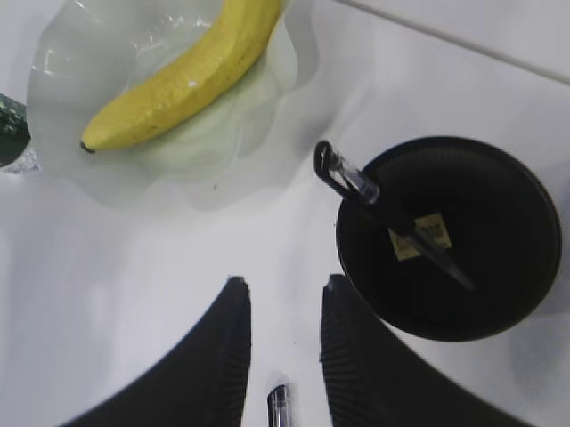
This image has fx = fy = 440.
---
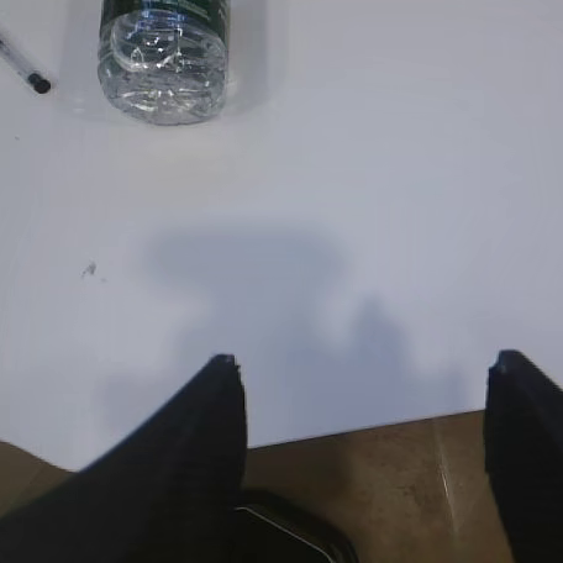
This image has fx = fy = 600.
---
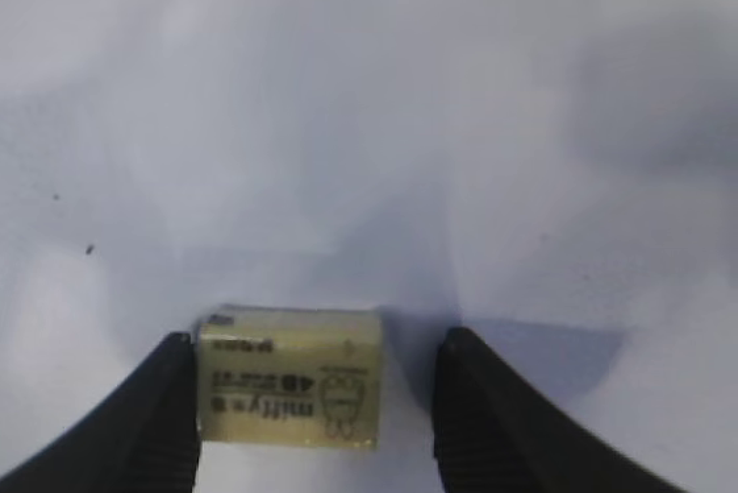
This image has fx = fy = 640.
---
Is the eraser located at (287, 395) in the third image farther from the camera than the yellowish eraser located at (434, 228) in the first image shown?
Nope.
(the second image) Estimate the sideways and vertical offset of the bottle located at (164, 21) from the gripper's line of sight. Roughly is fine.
0.09 m to the left / 0.05 m up.
